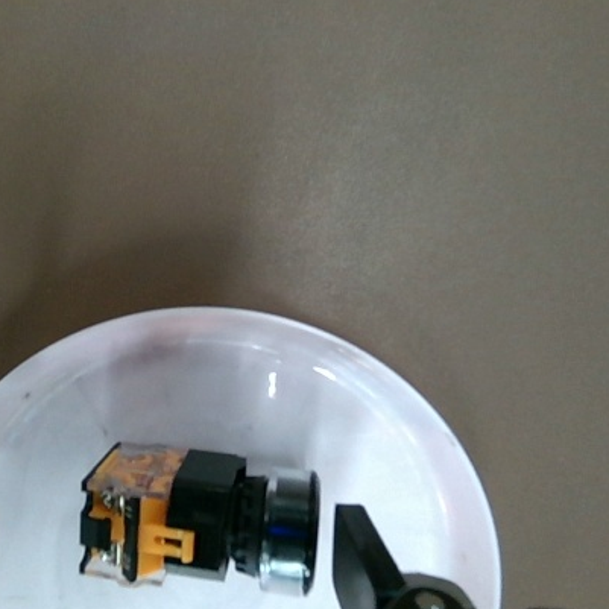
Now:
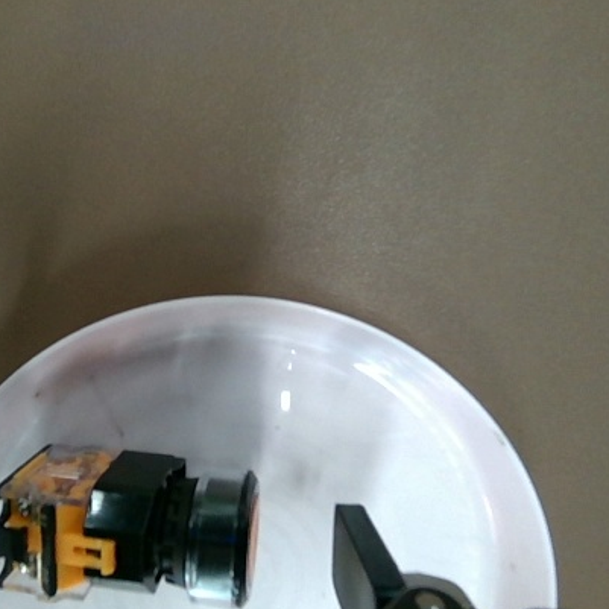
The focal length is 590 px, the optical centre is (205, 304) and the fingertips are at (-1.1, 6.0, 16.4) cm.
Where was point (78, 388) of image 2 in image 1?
[67, 389]
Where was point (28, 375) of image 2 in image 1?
[23, 375]
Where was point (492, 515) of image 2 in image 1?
[446, 511]
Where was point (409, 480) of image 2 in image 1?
[371, 477]
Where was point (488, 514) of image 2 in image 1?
[442, 510]
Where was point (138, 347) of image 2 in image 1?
[125, 351]
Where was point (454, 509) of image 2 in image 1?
[412, 504]
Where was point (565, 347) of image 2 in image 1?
[514, 356]
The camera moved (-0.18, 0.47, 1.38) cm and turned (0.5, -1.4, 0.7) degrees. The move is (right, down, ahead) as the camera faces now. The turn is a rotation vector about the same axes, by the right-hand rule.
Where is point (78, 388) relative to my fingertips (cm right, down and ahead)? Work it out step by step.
Same point in image 1: (67, 389)
Lens distortion: small
Corrected for the turn = (67, 389) rotated by (-0.5, 1.4, -0.7) degrees = (83, 395)
Parallax in y = 395 - 388 = 7 px, too small to triangulate
Depth ≈ 17.4 cm
Right of the camera = (x - centre x) × depth / focal length = (78 - 205) × 17.4 / 590 = -3.7 cm
Down from the camera = (y - centre y) × depth / focal length = (388 - 304) × 17.4 / 590 = 2.5 cm
Offset = (right, down, depth) - fingertips = (-3.7, 2.5, 17.4) - (-1.1, 6.0, 16.4) = (-2.6, -3.5, 1.0) cm
Between the fingers? no
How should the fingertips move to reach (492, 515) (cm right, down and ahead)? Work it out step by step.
Same point in image 1: (446, 511)
Lens distortion: small
Corrected for the turn = (446, 511) rotated by (-0.5, 1.4, -0.7) degrees = (466, 516)
Parallax in x = 466 - 492 = -26 px
Pixels from centre = 466 - 205 = 261 px
Depth = (focal length × move right - pixels from centre × move ahead) / parallax = (590 × (-0.18) - 261 × 1.38) / (-26) = (-106.2 - 360.18) / (-26) = -466.38 / (-26) = 17.9 cm
Right of the camera = (x - centre x) × depth / focal length = (492 - 205) × 17.9 / 590 = 8.7 cm
Down from the camera = (y - centre y) × depth / focal length = (515 - 304) × 17.9 / 590 = 6.4 cm
Offset = (right, down, depth) - fingertips = (8.7, 6.4, 17.9) - (-1.1, 6.0, 16.4) = (9.8, 0.4, 1.5) cm
Between the fingers? no
